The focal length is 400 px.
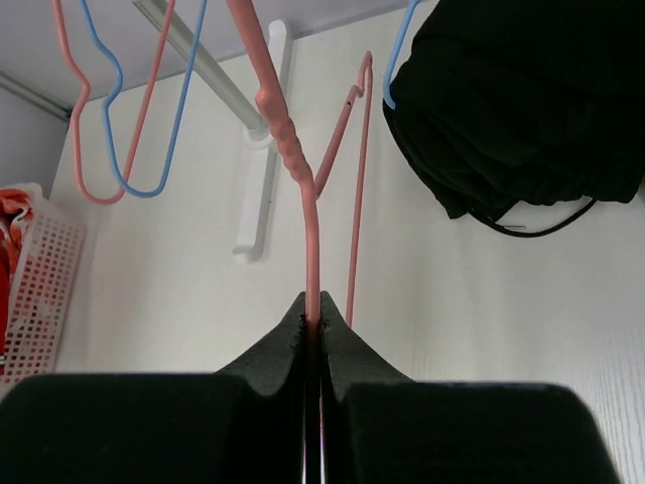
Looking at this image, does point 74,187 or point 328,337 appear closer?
point 328,337

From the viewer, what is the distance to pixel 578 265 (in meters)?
0.36

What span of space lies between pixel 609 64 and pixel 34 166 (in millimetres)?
973

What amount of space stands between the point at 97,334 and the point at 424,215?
0.52 m

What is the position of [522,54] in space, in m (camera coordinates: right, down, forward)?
(0.110, -0.105, 0.215)

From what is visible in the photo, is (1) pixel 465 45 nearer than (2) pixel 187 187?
Yes

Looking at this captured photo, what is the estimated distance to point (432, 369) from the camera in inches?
15.24

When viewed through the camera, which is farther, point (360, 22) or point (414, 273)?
point (360, 22)

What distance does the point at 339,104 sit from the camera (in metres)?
0.53

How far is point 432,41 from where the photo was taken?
0.697ft

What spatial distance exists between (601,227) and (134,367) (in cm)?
58.6

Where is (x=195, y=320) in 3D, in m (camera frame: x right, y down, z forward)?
(-0.171, 0.100, 0.528)

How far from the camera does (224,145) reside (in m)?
0.60

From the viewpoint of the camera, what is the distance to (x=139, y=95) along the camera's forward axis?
73.0 centimetres

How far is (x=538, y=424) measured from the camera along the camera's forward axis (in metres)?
0.03

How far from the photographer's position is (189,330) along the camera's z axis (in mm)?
528

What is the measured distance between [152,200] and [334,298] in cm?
36.4
